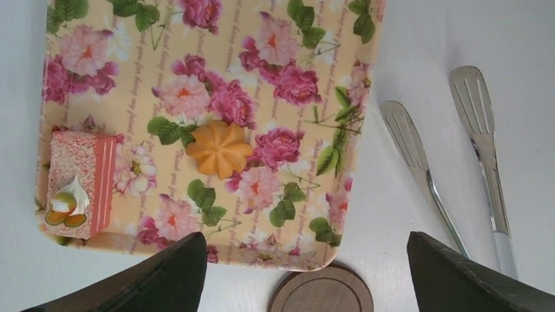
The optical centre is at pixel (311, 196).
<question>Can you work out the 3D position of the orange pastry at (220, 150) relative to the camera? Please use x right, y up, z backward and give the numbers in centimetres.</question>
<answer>(-6.3, 3.2, -26.2)</answer>
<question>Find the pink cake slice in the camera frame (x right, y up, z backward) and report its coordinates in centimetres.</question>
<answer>(-14.0, 2.8, -22.7)</answer>
